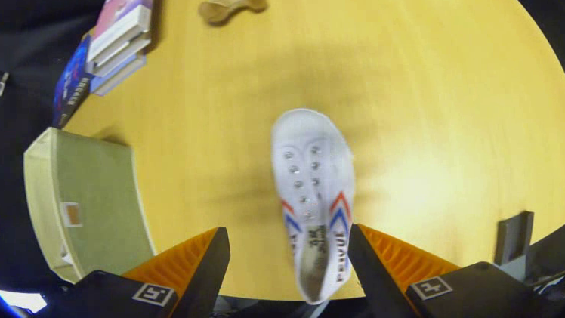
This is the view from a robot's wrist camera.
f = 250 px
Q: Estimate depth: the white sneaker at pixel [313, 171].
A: about 24.7 cm
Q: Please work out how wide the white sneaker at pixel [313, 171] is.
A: about 7.4 cm
